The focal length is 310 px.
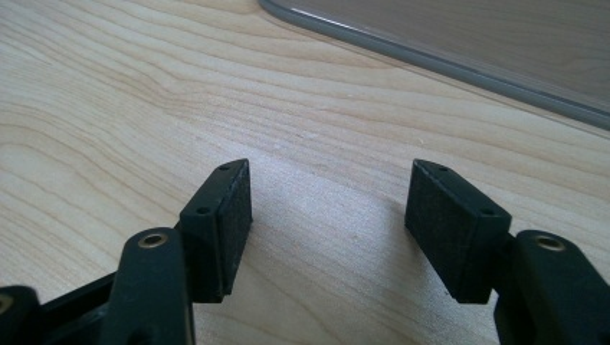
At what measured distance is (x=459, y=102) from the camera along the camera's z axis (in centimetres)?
13.3

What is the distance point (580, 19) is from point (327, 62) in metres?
0.133

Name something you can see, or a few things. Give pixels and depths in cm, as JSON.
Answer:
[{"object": "brown flat tray", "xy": [459, 49], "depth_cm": 14.7}]

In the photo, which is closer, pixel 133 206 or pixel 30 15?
pixel 133 206

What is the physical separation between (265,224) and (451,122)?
0.085 meters

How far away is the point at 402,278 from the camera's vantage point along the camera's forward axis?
0.097 meters

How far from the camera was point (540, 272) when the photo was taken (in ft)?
0.179

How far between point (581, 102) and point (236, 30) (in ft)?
0.521

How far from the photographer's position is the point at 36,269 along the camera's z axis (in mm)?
99

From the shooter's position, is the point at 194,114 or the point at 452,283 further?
the point at 194,114

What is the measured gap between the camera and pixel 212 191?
0.239 feet

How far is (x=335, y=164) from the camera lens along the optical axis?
0.118m

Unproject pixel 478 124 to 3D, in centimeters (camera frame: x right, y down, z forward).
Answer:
(7.1, -2.0, 12.7)

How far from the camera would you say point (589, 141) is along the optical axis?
0.123 metres

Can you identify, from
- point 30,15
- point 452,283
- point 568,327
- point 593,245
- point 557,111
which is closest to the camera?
point 568,327

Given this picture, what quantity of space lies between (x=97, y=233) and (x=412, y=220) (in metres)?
0.105

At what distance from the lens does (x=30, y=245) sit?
0.103m

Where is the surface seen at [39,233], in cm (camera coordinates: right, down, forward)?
(-9.0, 2.1, 10.5)
